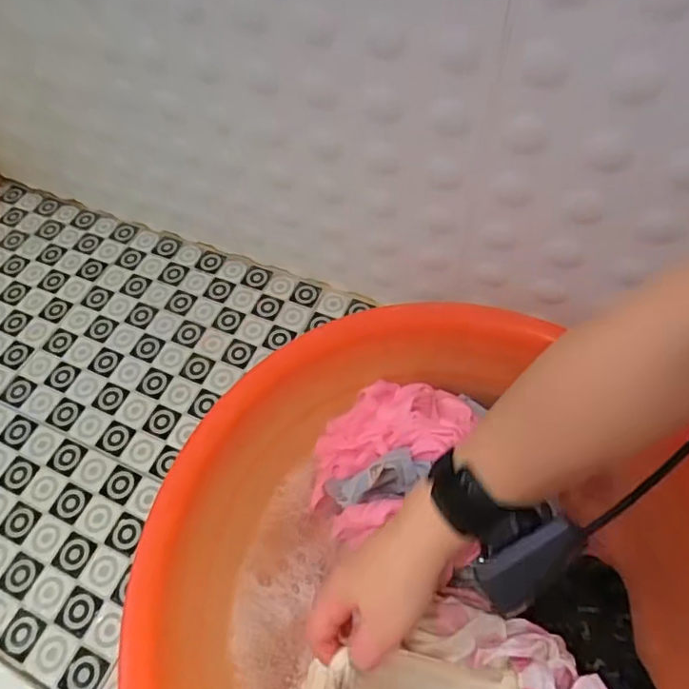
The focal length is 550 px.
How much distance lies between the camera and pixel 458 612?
470 mm

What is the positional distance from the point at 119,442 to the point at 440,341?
1.249 ft

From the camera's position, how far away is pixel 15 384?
69.1cm

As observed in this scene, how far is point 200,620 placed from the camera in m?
0.492

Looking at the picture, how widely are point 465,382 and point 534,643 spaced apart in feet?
0.759

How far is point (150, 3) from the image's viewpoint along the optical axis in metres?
0.465

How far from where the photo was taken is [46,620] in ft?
1.818

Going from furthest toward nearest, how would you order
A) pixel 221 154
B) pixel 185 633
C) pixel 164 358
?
pixel 164 358
pixel 221 154
pixel 185 633

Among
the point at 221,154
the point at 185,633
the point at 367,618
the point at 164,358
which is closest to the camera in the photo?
the point at 367,618

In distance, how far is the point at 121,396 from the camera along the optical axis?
26.62 inches

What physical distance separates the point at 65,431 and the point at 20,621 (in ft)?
0.628

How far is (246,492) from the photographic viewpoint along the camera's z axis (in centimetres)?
55.0

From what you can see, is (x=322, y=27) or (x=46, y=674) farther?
(x=46, y=674)

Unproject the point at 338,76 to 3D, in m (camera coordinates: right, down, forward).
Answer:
(-0.005, -0.231, 0.452)

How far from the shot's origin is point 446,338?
21.51 inches

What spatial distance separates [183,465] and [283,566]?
14.0cm

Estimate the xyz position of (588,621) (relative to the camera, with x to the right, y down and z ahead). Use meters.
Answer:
(0.205, 0.229, 0.503)

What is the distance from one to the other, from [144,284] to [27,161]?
0.994 ft

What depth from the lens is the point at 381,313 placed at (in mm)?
532

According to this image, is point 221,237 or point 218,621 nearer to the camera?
point 218,621

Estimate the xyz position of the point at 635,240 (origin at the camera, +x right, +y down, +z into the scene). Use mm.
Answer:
(250, -92, 475)

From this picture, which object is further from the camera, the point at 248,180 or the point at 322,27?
the point at 248,180

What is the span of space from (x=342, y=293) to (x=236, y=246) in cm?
16.3
